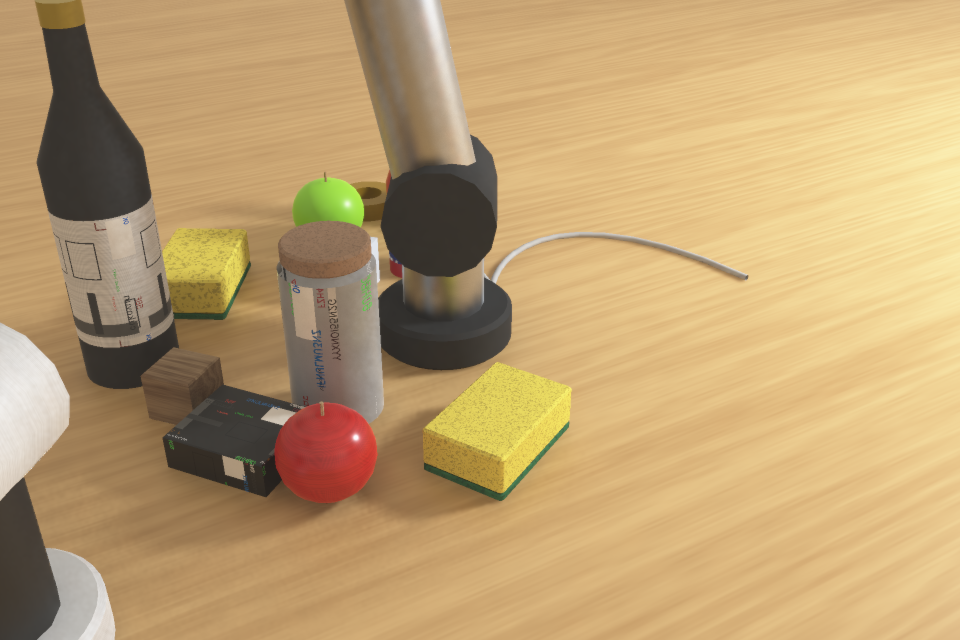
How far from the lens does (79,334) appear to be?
0.801 meters

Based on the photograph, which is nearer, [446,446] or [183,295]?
[446,446]

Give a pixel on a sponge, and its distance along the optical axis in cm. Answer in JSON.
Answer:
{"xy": [205, 271], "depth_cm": 90.0}

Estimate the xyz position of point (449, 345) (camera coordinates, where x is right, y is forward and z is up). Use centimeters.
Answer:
(-2.5, 82.1, -2.1)

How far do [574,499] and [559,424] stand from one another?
6.9 cm

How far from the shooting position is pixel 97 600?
57.3cm

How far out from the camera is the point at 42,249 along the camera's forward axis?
102.5 centimetres

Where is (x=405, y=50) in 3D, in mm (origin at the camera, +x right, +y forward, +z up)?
(-54, 721, 194)

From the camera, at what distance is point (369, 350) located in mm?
735

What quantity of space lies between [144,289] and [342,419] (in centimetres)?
22.0

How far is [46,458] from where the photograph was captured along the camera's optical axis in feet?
2.418

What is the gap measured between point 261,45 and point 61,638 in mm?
1282

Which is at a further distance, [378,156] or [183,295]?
[378,156]

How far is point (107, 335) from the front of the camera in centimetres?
78.6

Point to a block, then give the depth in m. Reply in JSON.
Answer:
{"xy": [180, 384], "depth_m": 0.747}

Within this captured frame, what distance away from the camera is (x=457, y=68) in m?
1.555

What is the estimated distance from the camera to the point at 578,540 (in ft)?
2.184

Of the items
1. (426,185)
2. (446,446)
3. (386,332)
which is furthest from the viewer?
(386,332)

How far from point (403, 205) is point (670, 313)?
290 mm
